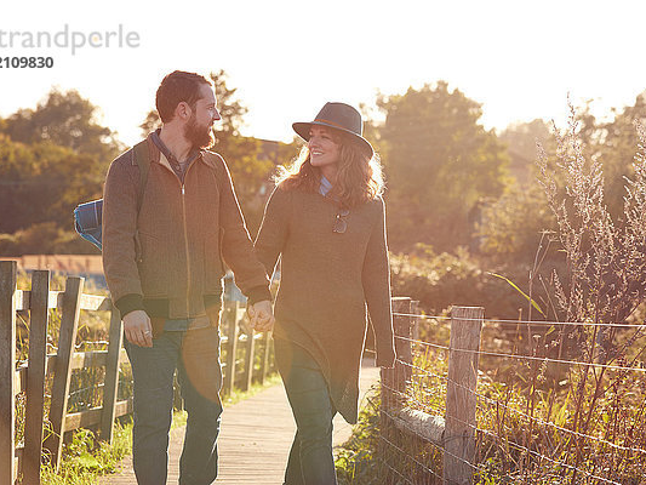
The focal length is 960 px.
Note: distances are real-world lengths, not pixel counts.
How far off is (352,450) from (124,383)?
2.55m

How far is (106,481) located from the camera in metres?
5.88

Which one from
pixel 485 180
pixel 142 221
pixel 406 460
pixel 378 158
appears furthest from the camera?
pixel 485 180

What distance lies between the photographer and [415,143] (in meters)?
50.6

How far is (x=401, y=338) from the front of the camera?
6.04 m

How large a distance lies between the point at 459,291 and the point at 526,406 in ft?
49.5

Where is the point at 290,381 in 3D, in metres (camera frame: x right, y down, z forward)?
(-0.14, 0.60, 4.13)

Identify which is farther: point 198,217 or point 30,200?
point 30,200

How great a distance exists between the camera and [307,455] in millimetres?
4047

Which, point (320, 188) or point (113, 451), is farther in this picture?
point (113, 451)

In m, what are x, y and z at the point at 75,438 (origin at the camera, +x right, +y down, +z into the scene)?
(-1.62, 1.28, 6.28)

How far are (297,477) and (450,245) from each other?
41490 millimetres

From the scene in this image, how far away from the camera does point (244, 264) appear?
4.13 metres

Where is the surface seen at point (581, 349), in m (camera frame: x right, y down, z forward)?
(1.35, 0.56, 5.00)

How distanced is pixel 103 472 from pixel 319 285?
9.00 feet

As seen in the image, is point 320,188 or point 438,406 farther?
point 438,406

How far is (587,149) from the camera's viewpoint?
64.1 ft

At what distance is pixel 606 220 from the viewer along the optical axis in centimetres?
499

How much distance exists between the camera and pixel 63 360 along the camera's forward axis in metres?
5.82

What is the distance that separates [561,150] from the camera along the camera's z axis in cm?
489

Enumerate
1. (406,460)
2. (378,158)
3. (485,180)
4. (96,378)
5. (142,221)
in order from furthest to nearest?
(485,180) > (96,378) > (406,460) > (378,158) > (142,221)

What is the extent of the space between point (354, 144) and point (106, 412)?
3.48 meters

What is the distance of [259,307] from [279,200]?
50cm
